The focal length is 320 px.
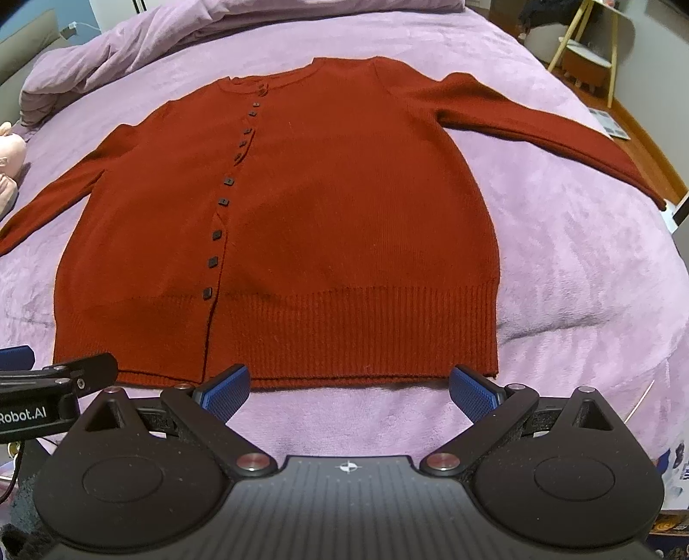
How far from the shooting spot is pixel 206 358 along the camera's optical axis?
22.7cm

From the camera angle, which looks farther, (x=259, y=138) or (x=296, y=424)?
(x=259, y=138)

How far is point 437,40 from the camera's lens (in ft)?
1.604

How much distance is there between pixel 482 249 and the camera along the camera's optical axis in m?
0.232

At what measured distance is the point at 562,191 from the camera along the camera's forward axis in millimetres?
270

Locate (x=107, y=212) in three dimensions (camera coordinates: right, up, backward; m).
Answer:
(-0.294, 0.097, -0.302)

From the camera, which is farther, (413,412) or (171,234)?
(171,234)

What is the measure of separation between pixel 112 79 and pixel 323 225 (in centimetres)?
105.0

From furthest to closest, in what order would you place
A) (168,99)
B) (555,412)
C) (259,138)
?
(168,99), (259,138), (555,412)

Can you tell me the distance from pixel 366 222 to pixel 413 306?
82 millimetres

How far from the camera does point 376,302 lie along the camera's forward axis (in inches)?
9.00

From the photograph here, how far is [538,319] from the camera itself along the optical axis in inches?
8.59

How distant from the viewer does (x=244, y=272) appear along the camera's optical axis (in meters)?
0.245

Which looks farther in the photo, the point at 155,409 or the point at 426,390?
the point at 426,390

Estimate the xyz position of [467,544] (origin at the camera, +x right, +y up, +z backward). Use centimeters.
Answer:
(1.8, -3.8, -3.5)

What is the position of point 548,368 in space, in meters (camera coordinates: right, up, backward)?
(0.156, -0.060, -0.212)

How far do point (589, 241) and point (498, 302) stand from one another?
128mm

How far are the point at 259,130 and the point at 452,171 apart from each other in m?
0.231

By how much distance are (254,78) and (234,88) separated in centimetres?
4.5

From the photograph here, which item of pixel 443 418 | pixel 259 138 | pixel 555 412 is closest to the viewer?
pixel 555 412

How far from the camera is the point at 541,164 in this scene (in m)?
0.292

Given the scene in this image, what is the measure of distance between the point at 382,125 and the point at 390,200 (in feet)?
0.404

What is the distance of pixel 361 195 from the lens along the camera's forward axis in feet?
0.896
